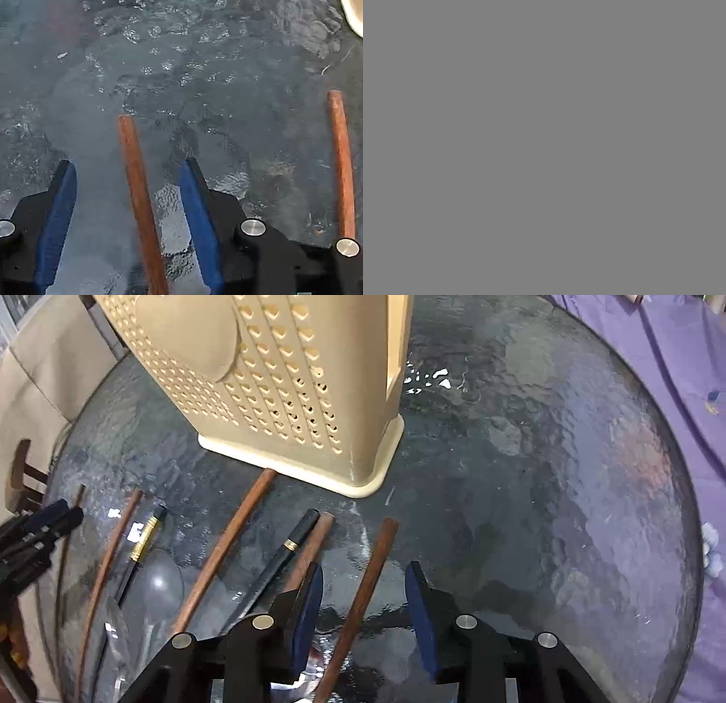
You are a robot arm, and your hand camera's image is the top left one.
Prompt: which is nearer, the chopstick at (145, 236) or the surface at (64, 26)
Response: The chopstick at (145, 236)

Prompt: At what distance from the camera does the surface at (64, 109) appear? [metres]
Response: 0.141 metres

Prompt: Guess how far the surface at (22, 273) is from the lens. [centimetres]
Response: 6.5 centimetres

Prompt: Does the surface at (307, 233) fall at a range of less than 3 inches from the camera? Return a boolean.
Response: False

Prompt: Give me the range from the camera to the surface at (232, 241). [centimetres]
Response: 8.2 centimetres

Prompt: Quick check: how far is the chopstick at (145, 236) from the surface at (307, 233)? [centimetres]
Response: 7.0 centimetres

